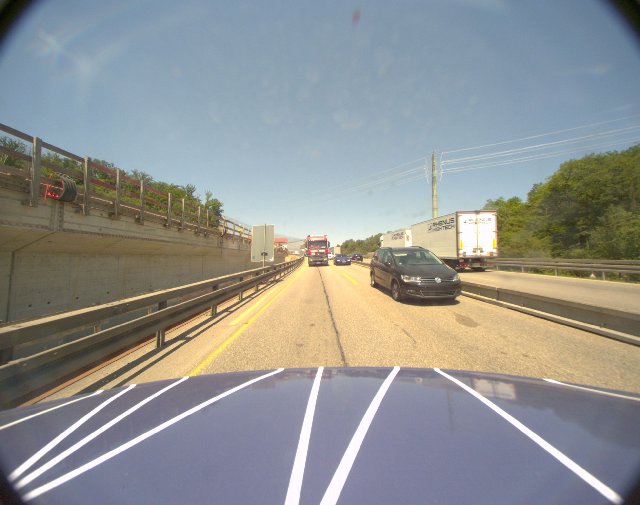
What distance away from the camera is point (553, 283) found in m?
10.3

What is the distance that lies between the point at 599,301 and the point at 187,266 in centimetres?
1809

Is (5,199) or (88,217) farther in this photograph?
(88,217)

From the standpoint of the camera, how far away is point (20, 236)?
5.31 m

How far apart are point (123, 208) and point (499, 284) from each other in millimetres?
15682

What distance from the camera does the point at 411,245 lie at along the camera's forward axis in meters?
21.6

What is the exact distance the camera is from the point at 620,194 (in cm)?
4068

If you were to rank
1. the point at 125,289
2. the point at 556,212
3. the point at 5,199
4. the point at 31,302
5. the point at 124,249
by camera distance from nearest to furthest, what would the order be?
the point at 5,199 < the point at 31,302 < the point at 124,249 < the point at 125,289 < the point at 556,212

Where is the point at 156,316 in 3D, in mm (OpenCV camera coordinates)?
(-2896, 1088, 3958)

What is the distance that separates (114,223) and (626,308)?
49.8 feet

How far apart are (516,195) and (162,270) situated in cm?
8827

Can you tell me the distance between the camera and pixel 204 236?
13.9m

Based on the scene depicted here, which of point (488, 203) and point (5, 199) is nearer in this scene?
point (5, 199)

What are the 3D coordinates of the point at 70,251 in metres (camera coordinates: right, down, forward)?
(-7.72, -0.11, 6.93)

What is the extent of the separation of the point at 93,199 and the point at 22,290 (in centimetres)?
299

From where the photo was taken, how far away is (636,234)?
108 feet

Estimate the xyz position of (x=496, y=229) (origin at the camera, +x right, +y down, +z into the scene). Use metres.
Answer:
(10.26, -1.46, 13.17)

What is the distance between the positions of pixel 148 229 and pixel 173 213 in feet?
5.52

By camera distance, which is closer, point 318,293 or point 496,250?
point 318,293

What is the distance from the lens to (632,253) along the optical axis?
110 feet

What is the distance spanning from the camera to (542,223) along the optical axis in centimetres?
5690

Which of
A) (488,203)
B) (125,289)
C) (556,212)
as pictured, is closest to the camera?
(125,289)

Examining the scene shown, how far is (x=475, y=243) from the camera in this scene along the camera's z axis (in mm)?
13158
